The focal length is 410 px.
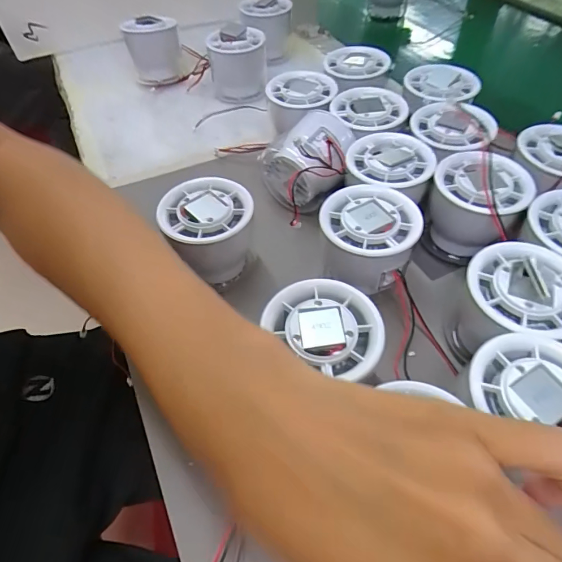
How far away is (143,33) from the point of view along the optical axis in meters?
0.391

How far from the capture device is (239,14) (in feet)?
1.465

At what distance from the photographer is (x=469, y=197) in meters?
0.242

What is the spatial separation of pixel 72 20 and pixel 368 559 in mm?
556

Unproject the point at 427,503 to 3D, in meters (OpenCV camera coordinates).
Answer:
(0.037, 0.057, 0.103)

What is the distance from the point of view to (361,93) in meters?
0.315

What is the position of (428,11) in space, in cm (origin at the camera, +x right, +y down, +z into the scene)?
(21.6, -39.5, 59.3)

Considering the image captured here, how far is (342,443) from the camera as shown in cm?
12.0

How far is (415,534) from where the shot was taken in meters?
0.101

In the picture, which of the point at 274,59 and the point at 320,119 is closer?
the point at 320,119

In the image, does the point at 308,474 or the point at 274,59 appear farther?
the point at 274,59

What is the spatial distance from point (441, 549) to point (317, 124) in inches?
9.98

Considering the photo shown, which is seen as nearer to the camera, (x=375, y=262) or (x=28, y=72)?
(x=375, y=262)

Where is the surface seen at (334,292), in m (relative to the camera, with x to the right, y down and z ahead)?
(0.027, 0.006, 0.204)

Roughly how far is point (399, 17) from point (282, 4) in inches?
9.98

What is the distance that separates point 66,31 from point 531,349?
21.81 inches

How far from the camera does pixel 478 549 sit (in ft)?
0.314

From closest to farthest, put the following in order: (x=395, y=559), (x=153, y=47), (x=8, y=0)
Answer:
(x=395, y=559) → (x=153, y=47) → (x=8, y=0)

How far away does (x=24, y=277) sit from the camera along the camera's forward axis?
5.559 ft

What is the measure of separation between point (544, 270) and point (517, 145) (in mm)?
116

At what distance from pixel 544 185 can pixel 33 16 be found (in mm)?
543

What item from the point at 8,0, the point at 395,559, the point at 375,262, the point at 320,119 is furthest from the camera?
the point at 8,0

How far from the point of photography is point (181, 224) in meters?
0.239
